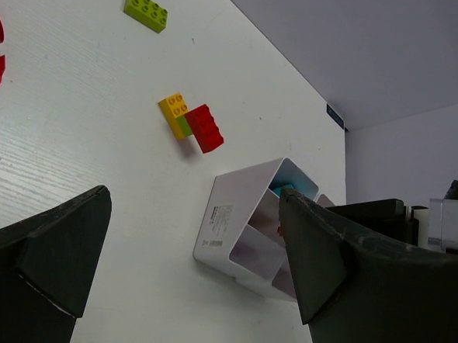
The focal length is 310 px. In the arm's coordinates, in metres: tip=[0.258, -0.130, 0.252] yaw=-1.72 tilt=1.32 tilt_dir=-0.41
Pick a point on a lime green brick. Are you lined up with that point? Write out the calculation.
Lime green brick: at (147, 12)
Where the gripper would land if lowered vertically: (36, 228)
Offset right in the image ≈ 0.090 m
Offset up in the image ≈ 0.319 m
Image right, in the arm's axes = (cos(yaw), sin(yaw)) = (cos(-1.72), sin(-1.72)) = (-0.149, -0.989)
Image up, in the arm's axes = (-sin(yaw), cos(yaw)) = (0.989, -0.149)
Move = offset right × image right + offset up × image up = 0.090 × (-0.149, -0.989) + 0.319 × (0.989, -0.149) = (0.302, -0.137) m
Target = tip + move = (0.258, -0.130) + (0.302, -0.137) = (0.560, -0.267) m
Length of the move = √(0.302² + (-0.137)²) = 0.332 m
Lined up (within 0.02 m)? 0.332 ≥ 0.02, so no
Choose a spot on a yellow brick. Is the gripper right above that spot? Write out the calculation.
Yellow brick: at (173, 105)
Where the gripper would land if lowered vertically: (36, 228)
Offset right in the image ≈ 0.149 m
Offset up in the image ≈ 0.187 m
Image right, in the arm's axes = (cos(yaw), sin(yaw)) = (cos(-1.72), sin(-1.72)) = (-0.149, -0.989)
Image up, in the arm's axes = (-sin(yaw), cos(yaw)) = (0.989, -0.149)
Move = offset right × image right + offset up × image up = 0.149 × (-0.149, -0.989) + 0.187 × (0.989, -0.149) = (0.163, -0.175) m
Target = tip + move = (0.258, -0.130) + (0.163, -0.175) = (0.421, -0.305) m
Length of the move = √(0.163² + (-0.175)²) = 0.239 m
Lined up (within 0.02 m)? 0.239 ≥ 0.02, so no
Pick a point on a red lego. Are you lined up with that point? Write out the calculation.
Red lego: at (199, 118)
Where the gripper would land if lowered vertically: (36, 228)
Offset right in the image ≈ 0.166 m
Offset up in the image ≈ 0.159 m
Image right, in the arm's axes = (cos(yaw), sin(yaw)) = (cos(-1.72), sin(-1.72)) = (-0.149, -0.989)
Image up, in the arm's axes = (-sin(yaw), cos(yaw)) = (0.989, -0.149)
Move = offset right × image right + offset up × image up = 0.166 × (-0.149, -0.989) + 0.159 × (0.989, -0.149) = (0.133, -0.188) m
Target = tip + move = (0.258, -0.130) + (0.133, -0.188) = (0.391, -0.318) m
Length of the move = √(0.133² + (-0.188)²) = 0.230 m
Lined up (within 0.02 m)? 0.230 ≥ 0.02, so no
